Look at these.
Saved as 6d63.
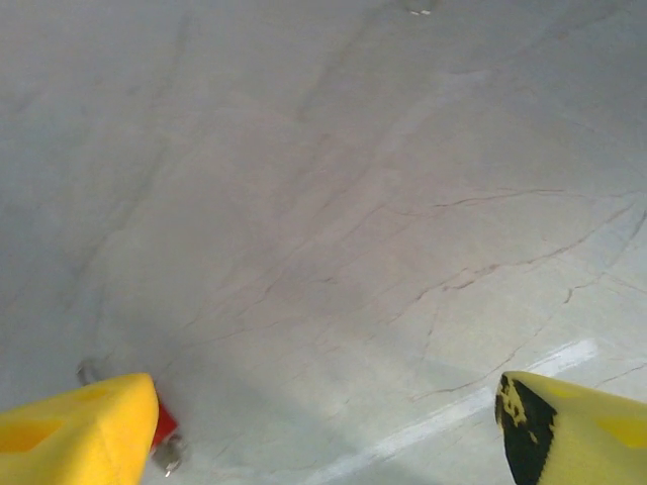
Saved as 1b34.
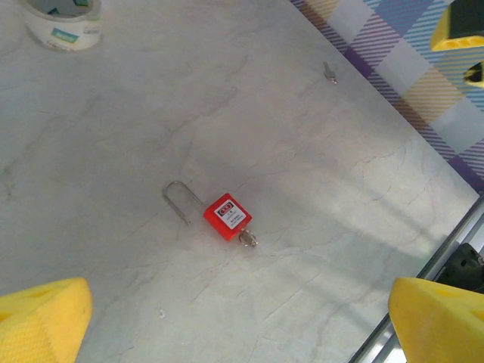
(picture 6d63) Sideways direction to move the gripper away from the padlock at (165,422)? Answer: Right
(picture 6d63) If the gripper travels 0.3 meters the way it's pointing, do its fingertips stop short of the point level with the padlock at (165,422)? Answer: No
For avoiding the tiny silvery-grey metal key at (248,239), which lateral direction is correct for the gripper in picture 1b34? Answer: Left
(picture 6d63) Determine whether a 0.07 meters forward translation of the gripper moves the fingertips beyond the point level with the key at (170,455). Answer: No
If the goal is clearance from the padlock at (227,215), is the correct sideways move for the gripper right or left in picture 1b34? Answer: Right
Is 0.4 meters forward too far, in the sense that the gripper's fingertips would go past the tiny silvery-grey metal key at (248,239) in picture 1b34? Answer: Yes
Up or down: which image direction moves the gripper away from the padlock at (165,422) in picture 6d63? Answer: Up
